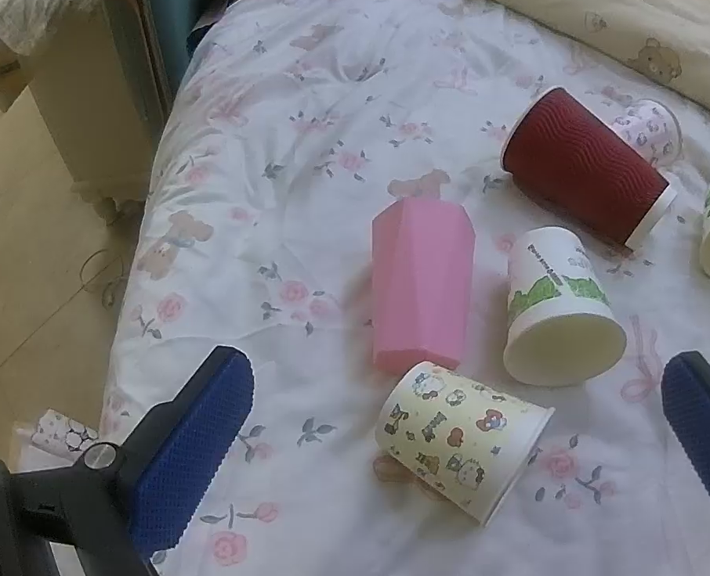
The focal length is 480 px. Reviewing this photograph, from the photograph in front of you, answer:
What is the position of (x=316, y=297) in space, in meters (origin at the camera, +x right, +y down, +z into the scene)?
(-0.025, 0.006, 0.320)

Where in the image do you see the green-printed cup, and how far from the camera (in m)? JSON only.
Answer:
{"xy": [556, 309], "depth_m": 0.234}

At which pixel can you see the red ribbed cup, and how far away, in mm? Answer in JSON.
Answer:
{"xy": [584, 167], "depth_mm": 316}

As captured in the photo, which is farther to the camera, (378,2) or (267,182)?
(378,2)

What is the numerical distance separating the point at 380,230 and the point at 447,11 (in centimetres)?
44.2

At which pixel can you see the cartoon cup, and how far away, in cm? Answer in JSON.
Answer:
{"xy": [463, 436], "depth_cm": 20.7}

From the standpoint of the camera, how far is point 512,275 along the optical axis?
11.18 inches

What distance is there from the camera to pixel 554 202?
0.352m

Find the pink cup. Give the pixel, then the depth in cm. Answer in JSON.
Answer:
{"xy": [421, 282], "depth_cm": 26.7}

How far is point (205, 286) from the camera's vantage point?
1.039 ft

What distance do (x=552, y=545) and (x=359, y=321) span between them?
0.181 metres

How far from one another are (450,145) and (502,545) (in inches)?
12.87

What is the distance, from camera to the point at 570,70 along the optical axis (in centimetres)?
47.7

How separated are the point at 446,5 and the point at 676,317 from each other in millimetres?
526

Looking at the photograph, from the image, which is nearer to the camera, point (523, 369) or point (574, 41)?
point (523, 369)

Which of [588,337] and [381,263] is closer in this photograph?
[588,337]

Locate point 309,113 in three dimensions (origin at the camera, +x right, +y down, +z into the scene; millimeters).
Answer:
(-48, -166, 444)

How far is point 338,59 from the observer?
19.42 inches

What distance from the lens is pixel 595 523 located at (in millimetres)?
224

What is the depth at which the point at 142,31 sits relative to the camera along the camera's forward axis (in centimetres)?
42.4

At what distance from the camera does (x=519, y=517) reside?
23.4 centimetres
